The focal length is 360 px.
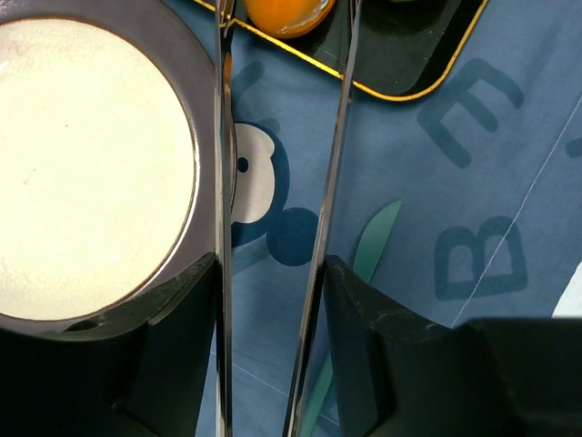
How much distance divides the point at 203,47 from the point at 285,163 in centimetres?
7.6

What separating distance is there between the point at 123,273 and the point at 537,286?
0.243 meters

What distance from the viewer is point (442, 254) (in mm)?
209

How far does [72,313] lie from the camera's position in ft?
0.670

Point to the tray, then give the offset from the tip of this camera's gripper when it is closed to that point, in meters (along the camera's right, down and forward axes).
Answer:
[400,55], offset (0.073, -0.113, 0.055)

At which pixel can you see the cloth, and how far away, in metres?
(436,182), 0.208 metres

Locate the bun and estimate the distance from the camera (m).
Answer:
(286, 14), 0.189 m

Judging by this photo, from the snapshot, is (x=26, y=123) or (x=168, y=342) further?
(x=26, y=123)

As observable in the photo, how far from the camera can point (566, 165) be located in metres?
0.208

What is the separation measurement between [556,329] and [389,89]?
0.636 feet

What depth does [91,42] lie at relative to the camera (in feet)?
0.667

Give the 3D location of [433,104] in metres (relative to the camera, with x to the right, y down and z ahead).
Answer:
(0.087, -0.069, 0.208)

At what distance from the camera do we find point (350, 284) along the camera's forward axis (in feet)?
0.348

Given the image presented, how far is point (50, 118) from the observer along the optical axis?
0.681 ft

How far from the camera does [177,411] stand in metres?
0.092

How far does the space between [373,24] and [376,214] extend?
4.34 inches

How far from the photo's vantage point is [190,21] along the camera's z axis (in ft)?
0.682

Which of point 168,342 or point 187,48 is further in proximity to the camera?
point 187,48

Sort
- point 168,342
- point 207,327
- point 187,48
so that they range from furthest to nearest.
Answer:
point 187,48
point 207,327
point 168,342

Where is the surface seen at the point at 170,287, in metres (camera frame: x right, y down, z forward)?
(-0.033, 0.019, 0.105)

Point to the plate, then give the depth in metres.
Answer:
[92, 164], 0.207 metres
